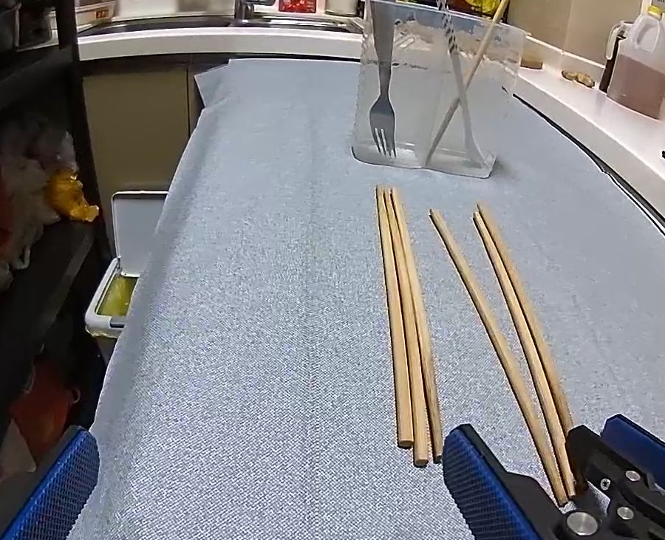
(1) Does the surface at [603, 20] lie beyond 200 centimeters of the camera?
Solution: No
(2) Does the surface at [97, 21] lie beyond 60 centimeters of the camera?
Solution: Yes
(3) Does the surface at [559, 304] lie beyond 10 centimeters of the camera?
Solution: Yes
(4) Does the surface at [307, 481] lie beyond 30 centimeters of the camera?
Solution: No
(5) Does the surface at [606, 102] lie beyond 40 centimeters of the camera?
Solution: Yes
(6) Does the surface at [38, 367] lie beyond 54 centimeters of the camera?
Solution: Yes
